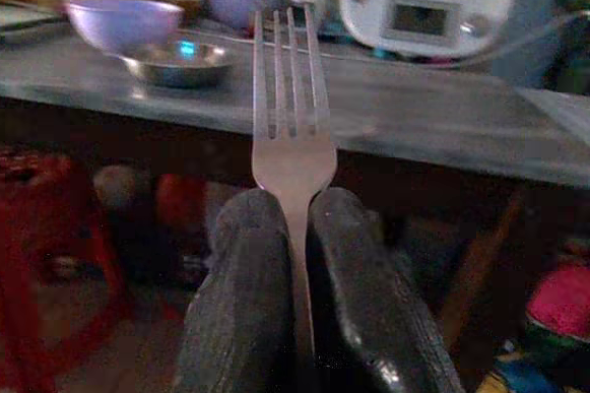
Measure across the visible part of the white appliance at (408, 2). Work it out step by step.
Actual span ≈ 27.8 cm
Edge pixels: (339, 2), (514, 2)
Apparent span = 514 − 339 = 175 px
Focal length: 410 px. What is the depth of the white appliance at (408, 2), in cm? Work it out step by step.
Distance from the camera = focal length × actual span ÷ apparent span = 410 × 27.8 ÷ 175 = 65.1 cm
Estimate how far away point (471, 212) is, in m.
0.418
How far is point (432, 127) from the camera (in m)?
0.416
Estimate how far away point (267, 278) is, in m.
0.063
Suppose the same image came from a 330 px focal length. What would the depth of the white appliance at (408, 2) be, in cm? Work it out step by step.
Distance from the camera = focal length × actual span ÷ apparent span = 330 × 27.8 ÷ 175 = 52.4 cm
